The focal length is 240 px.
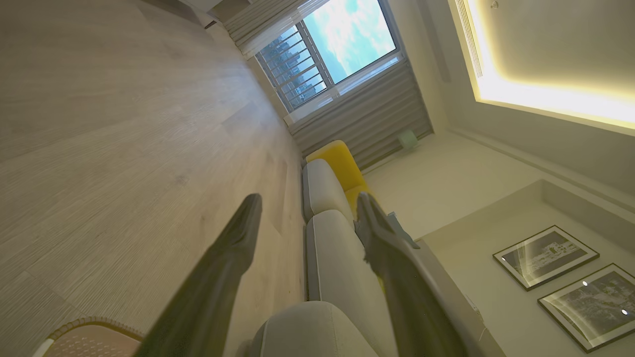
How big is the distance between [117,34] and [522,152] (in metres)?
3.75

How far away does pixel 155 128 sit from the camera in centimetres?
91.3

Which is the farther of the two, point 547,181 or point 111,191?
point 547,181

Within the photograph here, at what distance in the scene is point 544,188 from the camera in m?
2.42

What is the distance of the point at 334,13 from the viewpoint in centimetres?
341.0

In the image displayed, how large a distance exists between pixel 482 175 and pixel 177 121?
309.8 centimetres

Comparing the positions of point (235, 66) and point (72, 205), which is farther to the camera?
point (235, 66)

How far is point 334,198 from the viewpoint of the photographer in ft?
6.96

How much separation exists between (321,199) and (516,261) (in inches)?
73.77

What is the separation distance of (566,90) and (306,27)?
3.08m

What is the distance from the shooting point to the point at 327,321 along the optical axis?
2.191 feet

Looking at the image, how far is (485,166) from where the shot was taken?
289.5 cm

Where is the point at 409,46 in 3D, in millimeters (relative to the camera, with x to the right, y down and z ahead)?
(1377, -1831, 3518)

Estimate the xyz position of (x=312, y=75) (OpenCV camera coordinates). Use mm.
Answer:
(-48, -1484, 3743)

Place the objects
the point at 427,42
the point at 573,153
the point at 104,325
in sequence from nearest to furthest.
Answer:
1. the point at 104,325
2. the point at 573,153
3. the point at 427,42

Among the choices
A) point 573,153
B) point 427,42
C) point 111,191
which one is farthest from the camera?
point 427,42

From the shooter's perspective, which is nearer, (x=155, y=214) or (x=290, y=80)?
(x=155, y=214)

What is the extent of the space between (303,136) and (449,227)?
2.39 metres

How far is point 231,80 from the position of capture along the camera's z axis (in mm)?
2251

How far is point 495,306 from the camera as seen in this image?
1918mm

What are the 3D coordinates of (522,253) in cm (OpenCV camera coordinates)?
(191.1, 76.3, 217.4)

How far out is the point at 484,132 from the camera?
3351mm

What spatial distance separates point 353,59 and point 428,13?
1.15 metres
